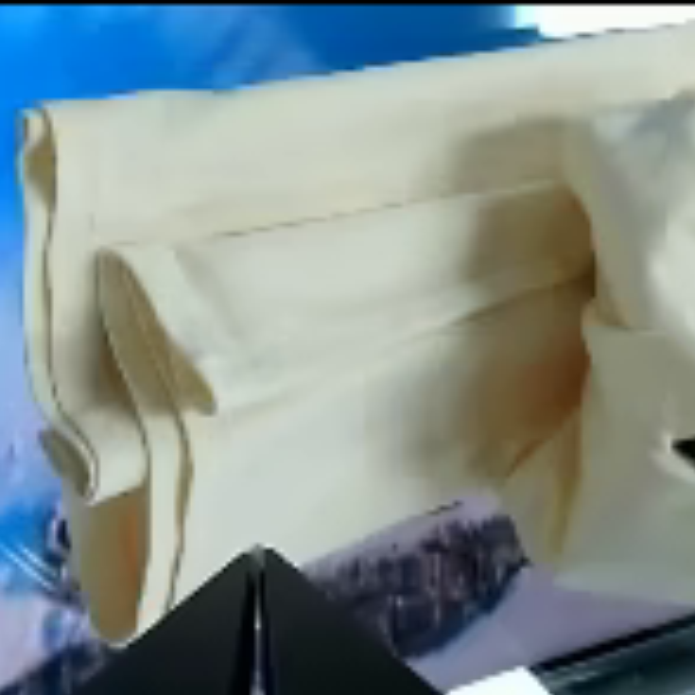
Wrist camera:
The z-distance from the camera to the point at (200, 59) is 33.0 cm.
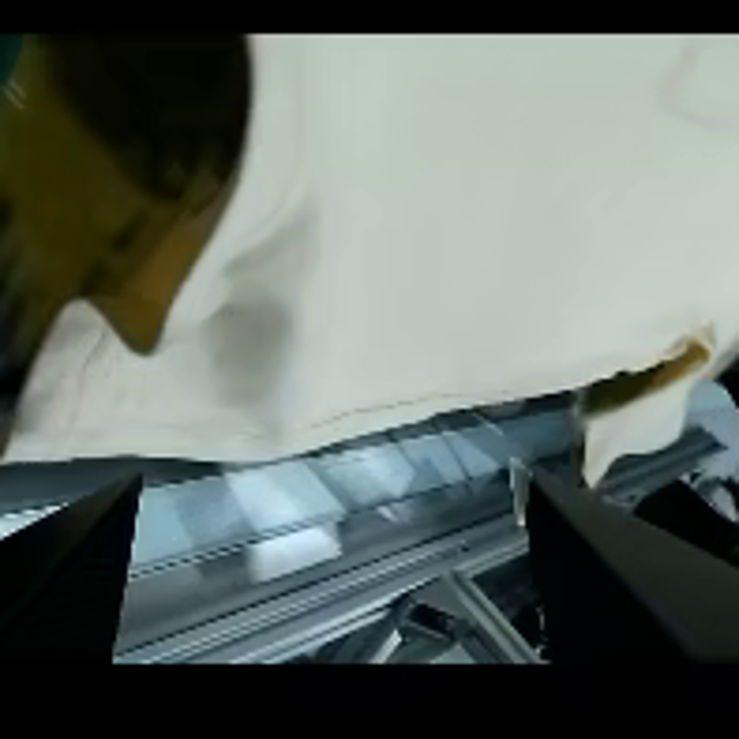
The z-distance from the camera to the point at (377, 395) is 31.5 cm.
